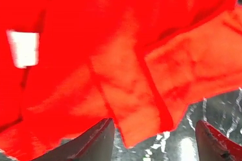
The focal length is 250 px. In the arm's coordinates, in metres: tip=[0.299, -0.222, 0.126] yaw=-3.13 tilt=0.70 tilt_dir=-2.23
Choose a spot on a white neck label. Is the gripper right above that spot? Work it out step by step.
White neck label: pixel (22, 48)
Spot straight below the gripper: (103, 78)
Error right in the picture ~ -0.063 m
Error up in the picture ~ 0.035 m
Picture right, in the arm's axes = (cos(yaw), sin(yaw)) = (cos(-3.13), sin(-3.13)) = (-1.000, -0.012)
Picture up, in the arm's axes = (-sin(yaw), cos(yaw)) = (0.012, -1.000)
Move = error right * picture right + error up * picture up = -0.063 * (-1.000, -0.012) + 0.035 * (0.012, -1.000) = (0.063, -0.034) m
New position = tip + move = (0.299, -0.222) + (0.063, -0.034) = (0.362, -0.256) m
Distance to move = sqrt(0.063**2 + (-0.034)**2) = 0.072 m
Lined up (within 0.02 m)? 0.072 >= 0.02, so no
